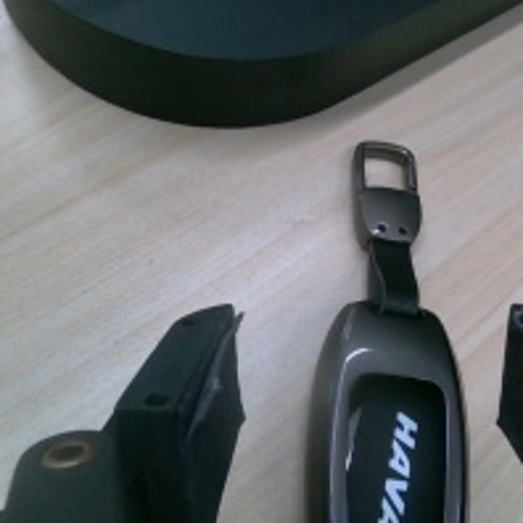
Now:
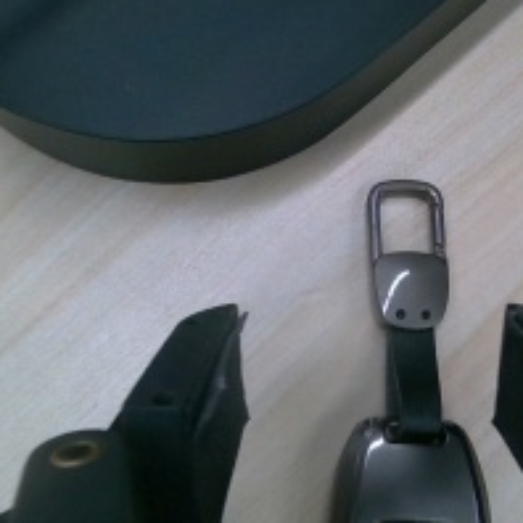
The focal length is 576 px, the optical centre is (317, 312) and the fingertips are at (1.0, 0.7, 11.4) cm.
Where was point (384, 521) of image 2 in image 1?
[367, 374]
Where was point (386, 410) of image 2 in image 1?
[370, 295]
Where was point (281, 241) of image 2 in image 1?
[280, 177]
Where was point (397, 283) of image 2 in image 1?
[379, 207]
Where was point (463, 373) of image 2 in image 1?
[435, 293]
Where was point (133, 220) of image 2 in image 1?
[154, 147]
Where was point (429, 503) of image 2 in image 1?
[408, 366]
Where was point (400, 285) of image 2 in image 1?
[381, 208]
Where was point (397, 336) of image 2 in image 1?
[378, 248]
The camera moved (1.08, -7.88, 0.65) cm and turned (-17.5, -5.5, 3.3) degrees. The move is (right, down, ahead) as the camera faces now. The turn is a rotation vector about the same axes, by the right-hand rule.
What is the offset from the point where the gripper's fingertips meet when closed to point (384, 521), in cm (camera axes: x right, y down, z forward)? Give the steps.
Match in image 1: (367, 374)
Lens distortion: small
Without the rotation = (367, 374) rotated by (17.5, 5.5, -3.3) degrees = (423, 191)
Parallax in y = 191 − 521 = -330 px
Pixels from centre = 191 − 312 = -121 px
Depth = (focal length × move down − pixels from centre × move ahead) ÷ parallax = (576 × (-7.88) − (-121) × 0.65) ÷ (-330) = (-4538.88 − (-78.65)) ÷ (-330) = -4460.23 ÷ (-330) = 13.5 cm
Right of the camera = (x − centre x) × depth ÷ focal length = (384 − 317) × 13.5 ÷ 576 = 1.6 cm
Down from the camera = (y − centre y) × depth ÷ focal length = (521 − 312) × 13.5 ÷ 576 = 4.9 cm
Offset = (right, down, depth) − fingertips = (1.6, 4.9, 13.5) − (1.0, 0.7, 11.4) = (0.6, 4.2, 2.1) cm
Between the fingers? no
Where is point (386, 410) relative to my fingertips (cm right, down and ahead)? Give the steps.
Match in image 1: (370, 295)
Lens distortion: small
Without the rotation = (370, 295) rotated by (17.5, 5.5, -3.3) degrees = (425, 105)
Parallax in y = 105 − 410 = -305 px
Pixels from centre = 105 − 312 = -207 px
Depth = (focal length × move down − pixels from centre × move ahead) ÷ parallax = (576 × (-7.88) − (-207) × 0.65) ÷ (-305) = (-4538.88 − (-134.55)) ÷ (-305) = -4404.33 ÷ (-305) = 14.4 cm
Right of the camera = (x − centre x) × depth ÷ focal length = (386 − 317) × 14.4 ÷ 576 = 1.7 cm
Down from the camera = (y − centre y) × depth ÷ focal length = (410 − 312) × 14.4 ÷ 576 = 2.5 cm
Offset = (right, down, depth) − fingertips = (1.7, 2.5, 14.4) − (1.0, 0.7, 11.4) = (0.7, 1.8, 3.0) cm
Between the fingers? no
